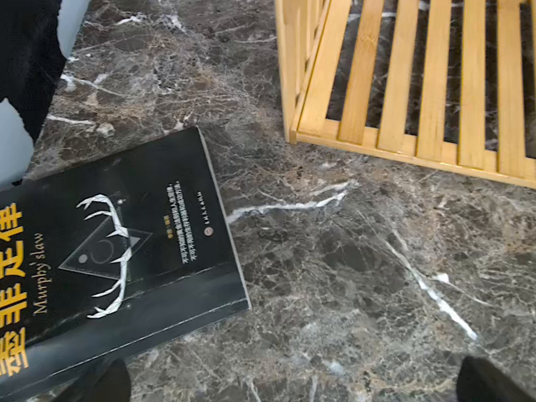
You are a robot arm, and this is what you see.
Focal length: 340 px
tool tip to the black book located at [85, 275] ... 217 millimeters
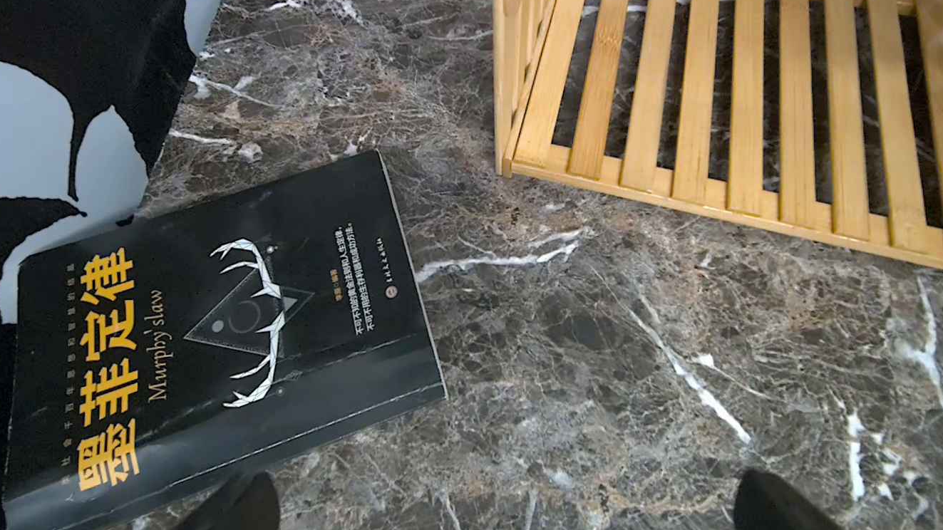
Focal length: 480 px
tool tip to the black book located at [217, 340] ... 223 millimeters
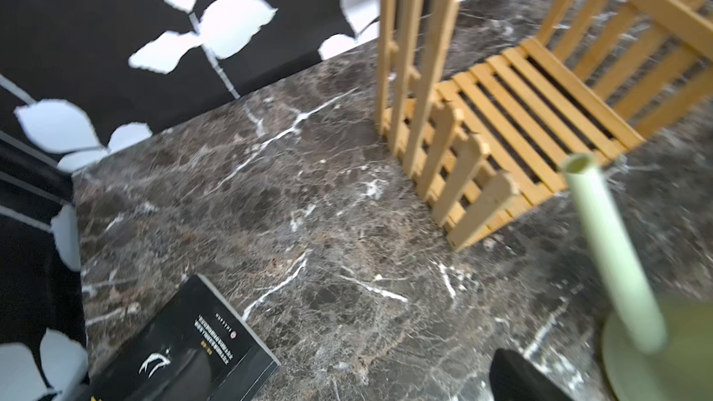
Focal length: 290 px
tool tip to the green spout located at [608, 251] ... 220 millimeters
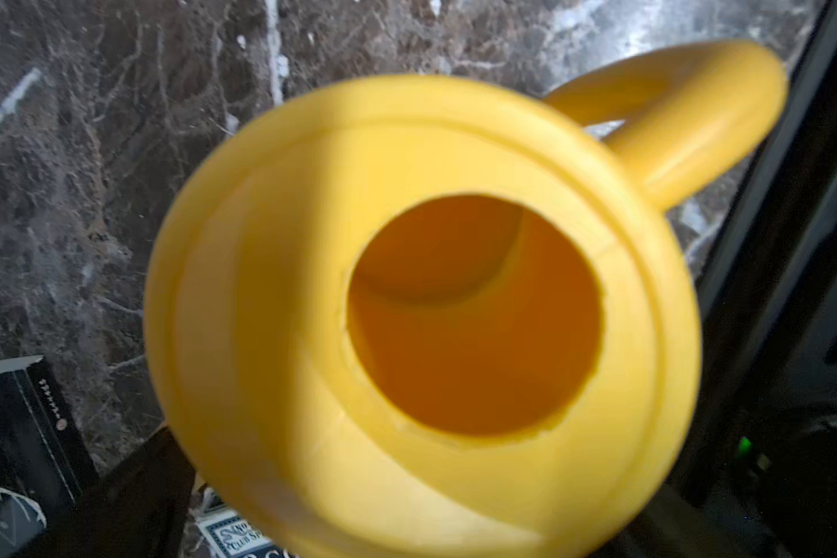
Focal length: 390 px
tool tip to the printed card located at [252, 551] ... 204 millimeters
